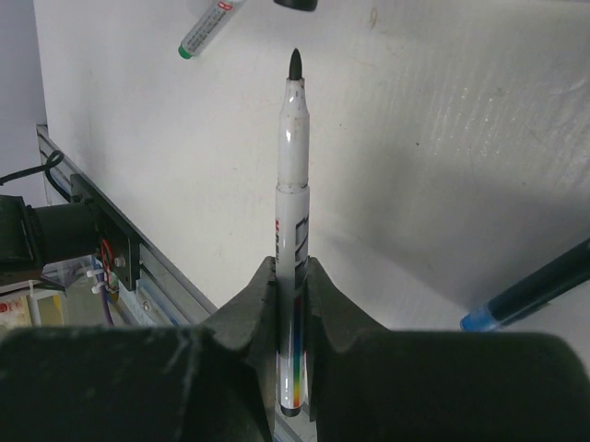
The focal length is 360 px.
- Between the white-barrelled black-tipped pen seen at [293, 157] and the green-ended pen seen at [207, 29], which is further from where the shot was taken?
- the green-ended pen
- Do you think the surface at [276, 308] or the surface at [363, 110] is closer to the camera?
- the surface at [276, 308]
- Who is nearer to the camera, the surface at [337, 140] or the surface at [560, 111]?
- the surface at [560, 111]
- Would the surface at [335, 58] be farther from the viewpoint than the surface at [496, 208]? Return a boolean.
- true
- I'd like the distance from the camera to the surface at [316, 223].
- 17.2cm
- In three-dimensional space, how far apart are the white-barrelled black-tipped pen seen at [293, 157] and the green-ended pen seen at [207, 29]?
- 14.4cm
